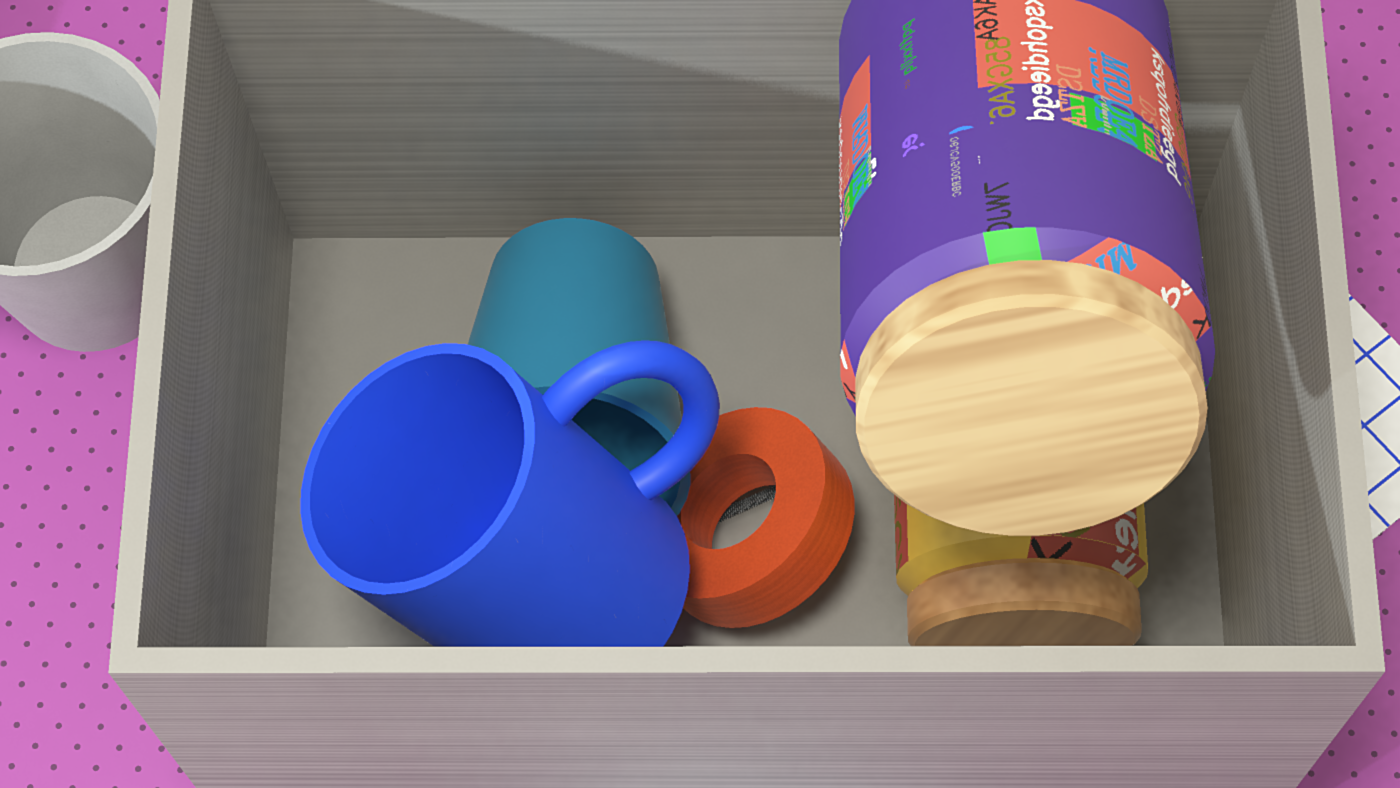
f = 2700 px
Relative to the camera, the cup at (74, 188) sits at a depth of 868 mm.
Relative to the camera, the jar at (1019, 258) sits at a depth of 609 mm.
Relative to the camera, the point at (650, 638) sits at a depth of 747 mm.
Relative to the camera, the mug at (457, 471) sits at a depth of 767 mm.
Relative to the camera, the point at (777, 177) sits at a depth of 825 mm.
